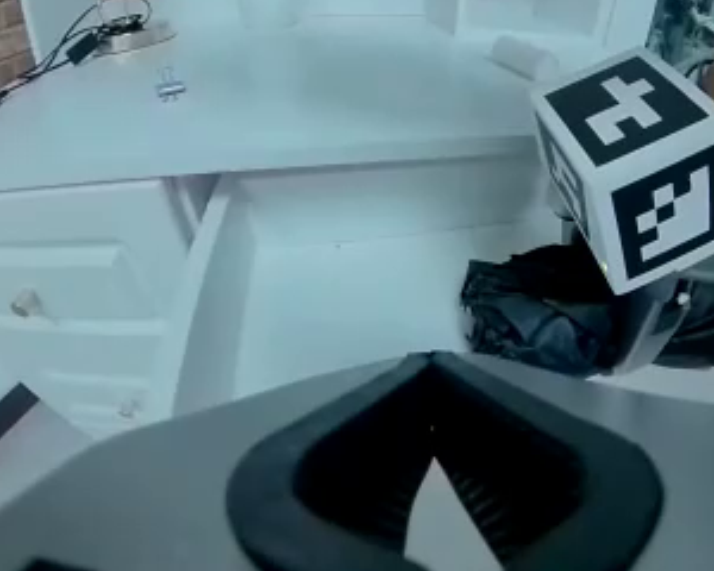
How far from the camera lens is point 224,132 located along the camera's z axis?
0.760ft

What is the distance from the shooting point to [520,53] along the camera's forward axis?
296 mm

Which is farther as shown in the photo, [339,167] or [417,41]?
[417,41]

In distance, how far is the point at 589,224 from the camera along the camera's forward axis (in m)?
0.126

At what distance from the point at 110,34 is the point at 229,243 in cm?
47.6

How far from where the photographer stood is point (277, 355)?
10.68 inches

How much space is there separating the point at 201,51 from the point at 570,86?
0.475 meters

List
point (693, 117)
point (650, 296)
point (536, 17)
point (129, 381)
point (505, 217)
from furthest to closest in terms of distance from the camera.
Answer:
point (536, 17) > point (129, 381) > point (505, 217) > point (650, 296) > point (693, 117)

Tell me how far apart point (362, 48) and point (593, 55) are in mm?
361

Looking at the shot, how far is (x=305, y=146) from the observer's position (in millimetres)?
212

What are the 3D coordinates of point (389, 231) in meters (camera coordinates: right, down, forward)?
(0.029, -0.049, 0.333)

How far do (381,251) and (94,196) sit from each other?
0.234 meters

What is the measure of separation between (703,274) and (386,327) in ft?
0.689

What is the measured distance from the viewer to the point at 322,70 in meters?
0.321

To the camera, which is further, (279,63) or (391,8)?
(391,8)

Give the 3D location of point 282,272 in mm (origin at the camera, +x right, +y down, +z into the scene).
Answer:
(-65, -10, 320)

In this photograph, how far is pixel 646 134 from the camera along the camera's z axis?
94 mm

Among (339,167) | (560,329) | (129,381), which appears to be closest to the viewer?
(560,329)

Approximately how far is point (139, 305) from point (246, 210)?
0.135 m

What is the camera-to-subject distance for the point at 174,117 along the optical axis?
0.835 feet

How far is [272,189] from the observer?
0.936ft

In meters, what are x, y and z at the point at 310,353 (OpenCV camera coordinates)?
(-0.033, 0.049, 0.272)

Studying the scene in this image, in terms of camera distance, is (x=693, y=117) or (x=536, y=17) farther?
(x=536, y=17)
